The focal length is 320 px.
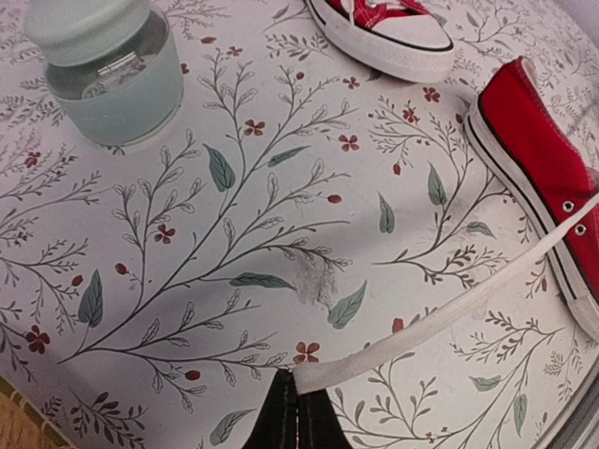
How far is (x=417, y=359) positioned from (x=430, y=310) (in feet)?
0.101

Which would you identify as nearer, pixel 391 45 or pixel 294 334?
pixel 294 334

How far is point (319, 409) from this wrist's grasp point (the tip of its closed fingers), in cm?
2.6

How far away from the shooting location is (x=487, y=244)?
0.193 m

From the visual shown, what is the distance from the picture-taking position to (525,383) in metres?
0.165

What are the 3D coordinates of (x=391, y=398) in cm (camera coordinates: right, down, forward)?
(5.4, 10.2, 15.7)

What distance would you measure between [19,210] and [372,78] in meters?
0.277

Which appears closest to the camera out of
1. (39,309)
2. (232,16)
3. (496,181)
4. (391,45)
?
(39,309)

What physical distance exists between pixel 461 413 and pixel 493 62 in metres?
0.319

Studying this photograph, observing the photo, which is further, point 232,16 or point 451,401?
point 232,16

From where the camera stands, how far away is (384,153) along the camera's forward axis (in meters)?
0.204

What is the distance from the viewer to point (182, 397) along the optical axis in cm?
14.5

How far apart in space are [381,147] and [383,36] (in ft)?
0.260

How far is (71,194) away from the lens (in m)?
0.171

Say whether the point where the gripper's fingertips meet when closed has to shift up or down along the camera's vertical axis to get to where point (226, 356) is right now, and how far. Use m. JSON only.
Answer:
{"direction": "down", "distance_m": 0.020}

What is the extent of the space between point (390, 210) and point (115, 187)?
0.564 ft

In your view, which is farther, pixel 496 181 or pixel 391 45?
pixel 496 181

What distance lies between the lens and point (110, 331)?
0.494ft

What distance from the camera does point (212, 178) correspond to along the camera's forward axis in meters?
0.185

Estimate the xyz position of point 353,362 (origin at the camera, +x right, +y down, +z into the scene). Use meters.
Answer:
(0.030, 0.076, 0.158)

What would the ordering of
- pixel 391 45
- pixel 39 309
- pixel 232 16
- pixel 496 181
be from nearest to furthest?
pixel 39 309
pixel 391 45
pixel 496 181
pixel 232 16

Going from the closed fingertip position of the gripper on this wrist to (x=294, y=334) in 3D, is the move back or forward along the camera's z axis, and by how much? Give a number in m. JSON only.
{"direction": "forward", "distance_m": 0.070}

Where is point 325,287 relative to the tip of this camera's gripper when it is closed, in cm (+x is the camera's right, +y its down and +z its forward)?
(1.5, -1.4, 7.9)

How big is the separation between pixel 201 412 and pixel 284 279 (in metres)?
0.088

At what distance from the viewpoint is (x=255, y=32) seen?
228 millimetres

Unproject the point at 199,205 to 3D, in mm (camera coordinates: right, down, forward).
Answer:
(-56, -8, 179)

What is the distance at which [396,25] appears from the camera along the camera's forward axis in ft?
0.625
